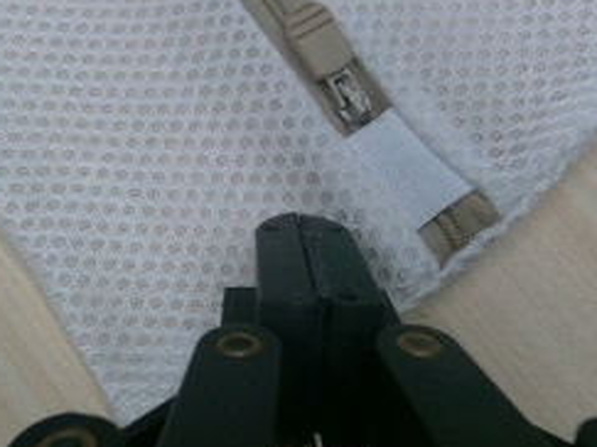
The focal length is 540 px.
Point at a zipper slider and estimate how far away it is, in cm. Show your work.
Pixel: (320, 45)
Edges: (310, 77), (353, 52)
Span in the image = √((353 - 310)² + (77 - 52)²) = 50 px
True span ≈ 1.1 cm
Depth = focal length · true span / span in the image = 540 · 1.1 / 50 = 11.9 cm
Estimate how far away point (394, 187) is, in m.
0.111
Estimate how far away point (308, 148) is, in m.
0.115
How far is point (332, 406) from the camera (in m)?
0.067
